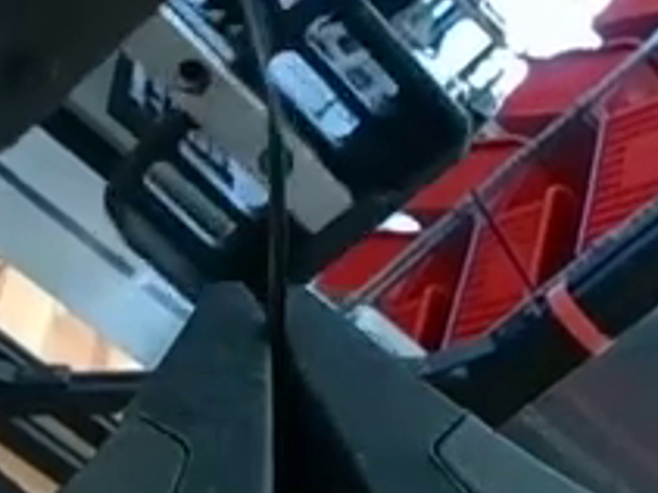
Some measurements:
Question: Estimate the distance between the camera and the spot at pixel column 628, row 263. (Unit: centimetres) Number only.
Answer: 62.0

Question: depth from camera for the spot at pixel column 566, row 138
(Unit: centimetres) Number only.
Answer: 233.6

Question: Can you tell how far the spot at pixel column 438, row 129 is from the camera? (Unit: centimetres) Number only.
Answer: 17.6

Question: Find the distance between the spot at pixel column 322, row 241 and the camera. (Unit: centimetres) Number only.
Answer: 18.0

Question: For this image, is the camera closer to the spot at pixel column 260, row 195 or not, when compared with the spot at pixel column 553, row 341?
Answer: Yes

